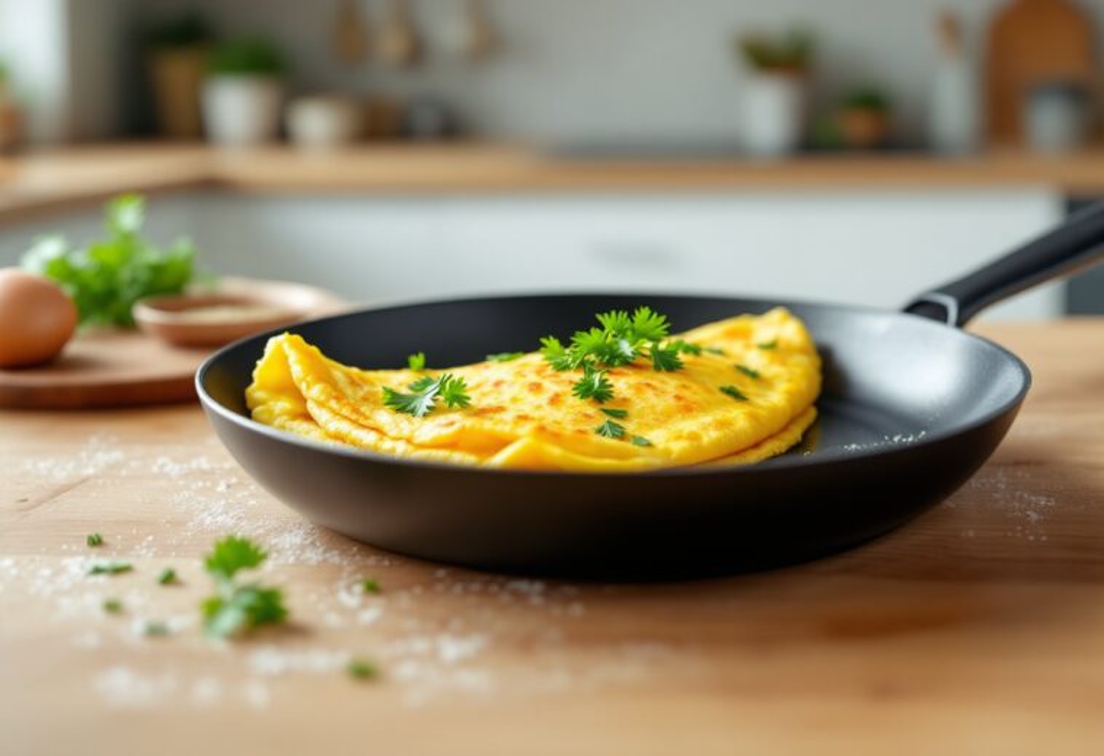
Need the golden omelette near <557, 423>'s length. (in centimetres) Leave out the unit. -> 20.3
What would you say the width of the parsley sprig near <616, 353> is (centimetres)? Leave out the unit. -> 4.1
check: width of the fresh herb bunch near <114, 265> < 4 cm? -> No
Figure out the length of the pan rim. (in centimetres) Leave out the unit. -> 25.3
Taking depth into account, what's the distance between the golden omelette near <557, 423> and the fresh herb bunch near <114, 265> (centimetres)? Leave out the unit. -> 38.9
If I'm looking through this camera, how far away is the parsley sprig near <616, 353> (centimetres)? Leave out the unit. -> 78.3
